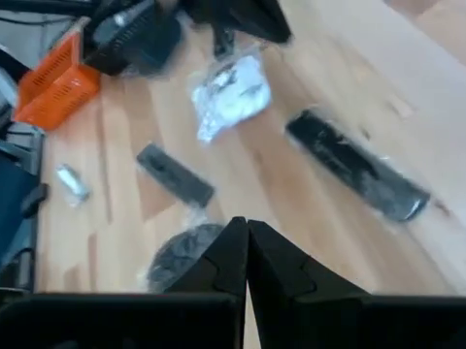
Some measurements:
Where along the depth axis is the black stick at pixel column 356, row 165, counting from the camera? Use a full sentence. The black stick at pixel column 356, row 165 is at a depth of 24.1 centimetres.
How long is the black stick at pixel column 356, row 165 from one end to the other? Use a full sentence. The estimated length of the black stick at pixel column 356, row 165 is 12.8 centimetres.
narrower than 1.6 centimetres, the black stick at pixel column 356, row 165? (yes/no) No.
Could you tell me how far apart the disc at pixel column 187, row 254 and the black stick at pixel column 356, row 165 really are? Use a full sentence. The vector from the disc at pixel column 187, row 254 to the black stick at pixel column 356, row 165 has a length of 15.9 centimetres.
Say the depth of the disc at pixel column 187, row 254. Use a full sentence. As far as I can tell, the disc at pixel column 187, row 254 is 28.0 centimetres from the camera.
